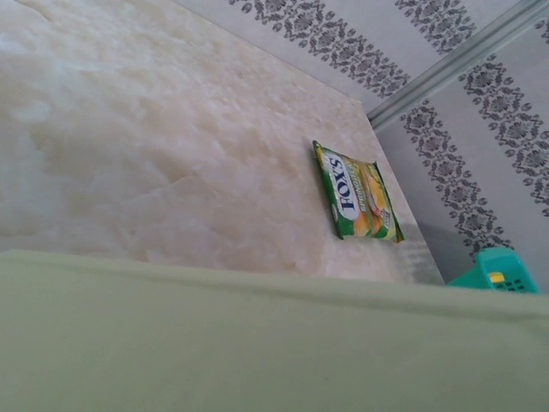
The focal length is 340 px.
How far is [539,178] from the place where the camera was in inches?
22.39

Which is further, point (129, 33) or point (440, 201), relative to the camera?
point (440, 201)

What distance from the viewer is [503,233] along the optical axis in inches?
23.59

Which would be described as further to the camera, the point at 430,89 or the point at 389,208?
the point at 430,89

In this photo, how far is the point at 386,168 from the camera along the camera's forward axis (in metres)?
0.65

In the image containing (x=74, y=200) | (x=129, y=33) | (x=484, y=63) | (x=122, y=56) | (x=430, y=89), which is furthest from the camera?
(x=430, y=89)

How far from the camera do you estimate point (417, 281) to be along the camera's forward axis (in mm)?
513

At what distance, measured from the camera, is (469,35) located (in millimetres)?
625

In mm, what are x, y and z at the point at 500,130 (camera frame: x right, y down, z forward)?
(426, -145, 613)

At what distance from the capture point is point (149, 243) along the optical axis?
0.24 meters

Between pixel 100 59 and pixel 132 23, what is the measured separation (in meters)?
0.08

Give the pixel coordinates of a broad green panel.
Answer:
[258, 342]

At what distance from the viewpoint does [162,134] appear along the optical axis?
29.9 cm

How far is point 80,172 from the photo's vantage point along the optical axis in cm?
23.2

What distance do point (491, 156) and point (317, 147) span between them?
38.6 cm

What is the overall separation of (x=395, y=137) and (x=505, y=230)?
0.29m

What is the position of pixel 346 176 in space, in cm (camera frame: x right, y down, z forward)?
(10.3, -4.3, 44.9)

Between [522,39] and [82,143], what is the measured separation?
73.3cm
